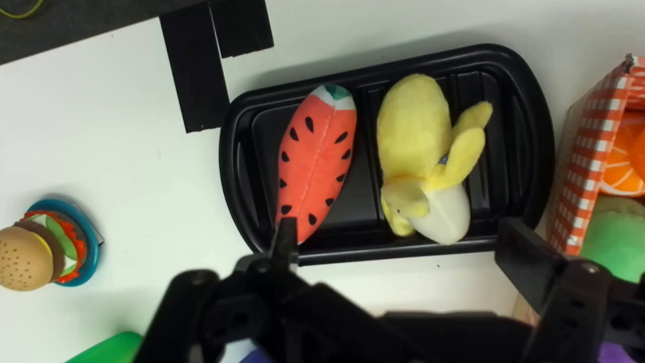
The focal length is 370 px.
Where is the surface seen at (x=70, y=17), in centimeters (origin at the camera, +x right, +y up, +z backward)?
(-85.7, 55.6, -125.3)

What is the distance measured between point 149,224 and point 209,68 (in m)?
0.173

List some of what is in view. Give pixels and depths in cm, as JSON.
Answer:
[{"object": "black tray", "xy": [355, 201], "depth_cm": 33.0}]

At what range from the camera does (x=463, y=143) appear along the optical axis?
0.783 feet

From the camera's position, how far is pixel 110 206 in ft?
1.275

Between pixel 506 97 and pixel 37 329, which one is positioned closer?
pixel 506 97

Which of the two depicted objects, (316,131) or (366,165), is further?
(366,165)

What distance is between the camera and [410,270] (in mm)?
333

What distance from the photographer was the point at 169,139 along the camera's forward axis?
359mm

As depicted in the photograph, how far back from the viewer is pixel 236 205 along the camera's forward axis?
1.069ft

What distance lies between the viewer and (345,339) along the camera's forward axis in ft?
0.262

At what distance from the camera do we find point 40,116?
384 millimetres

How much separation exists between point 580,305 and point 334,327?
60 mm

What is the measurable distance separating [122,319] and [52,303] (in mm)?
94

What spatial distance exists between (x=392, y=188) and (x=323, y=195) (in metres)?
0.067

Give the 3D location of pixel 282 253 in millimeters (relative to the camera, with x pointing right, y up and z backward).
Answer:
(-14, -24, -125)

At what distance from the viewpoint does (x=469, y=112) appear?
0.264 metres

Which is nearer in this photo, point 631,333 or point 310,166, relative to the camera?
point 631,333
